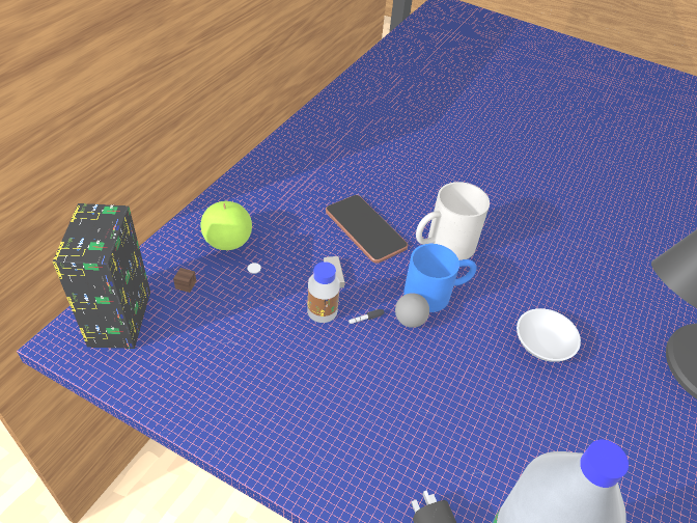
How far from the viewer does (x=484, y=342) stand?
0.896 meters

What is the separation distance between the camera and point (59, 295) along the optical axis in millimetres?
1093

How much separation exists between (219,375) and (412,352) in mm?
266

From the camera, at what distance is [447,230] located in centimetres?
96.4

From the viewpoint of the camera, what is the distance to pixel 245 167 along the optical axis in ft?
3.701

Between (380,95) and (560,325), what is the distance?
0.657 meters

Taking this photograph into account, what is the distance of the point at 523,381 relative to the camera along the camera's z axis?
33.68 inches

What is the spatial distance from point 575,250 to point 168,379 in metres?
0.680

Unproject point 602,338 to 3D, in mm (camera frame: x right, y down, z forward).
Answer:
(380, 116, 916)

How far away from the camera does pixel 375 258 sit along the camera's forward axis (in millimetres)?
985

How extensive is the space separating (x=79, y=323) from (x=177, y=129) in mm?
506

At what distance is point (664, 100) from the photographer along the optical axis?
1.402 meters

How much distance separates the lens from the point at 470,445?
785mm

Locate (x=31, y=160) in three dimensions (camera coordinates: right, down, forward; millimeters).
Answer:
(-460, -147, 923)

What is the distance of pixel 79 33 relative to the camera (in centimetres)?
90.5

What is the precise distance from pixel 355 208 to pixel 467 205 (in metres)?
0.190

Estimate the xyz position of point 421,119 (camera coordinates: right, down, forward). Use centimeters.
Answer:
(15.1, -29.1, 127.4)
